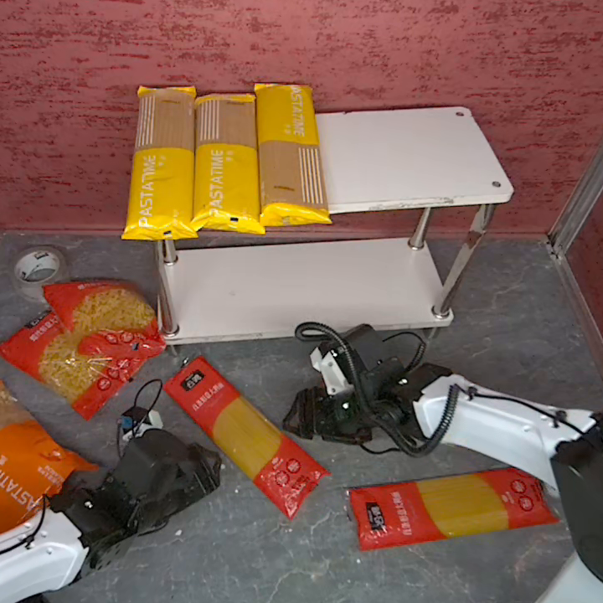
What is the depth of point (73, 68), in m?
0.98
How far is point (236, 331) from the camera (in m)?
1.00
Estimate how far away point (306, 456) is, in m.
0.93
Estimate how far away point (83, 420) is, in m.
0.95
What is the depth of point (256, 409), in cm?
96.9
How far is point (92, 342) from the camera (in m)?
0.93
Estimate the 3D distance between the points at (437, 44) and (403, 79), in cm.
7.3
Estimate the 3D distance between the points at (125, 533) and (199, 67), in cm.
69.9
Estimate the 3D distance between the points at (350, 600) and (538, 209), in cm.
83.8
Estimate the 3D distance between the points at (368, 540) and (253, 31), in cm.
76.3
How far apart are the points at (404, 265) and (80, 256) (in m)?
0.63
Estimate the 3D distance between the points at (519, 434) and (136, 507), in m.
0.39
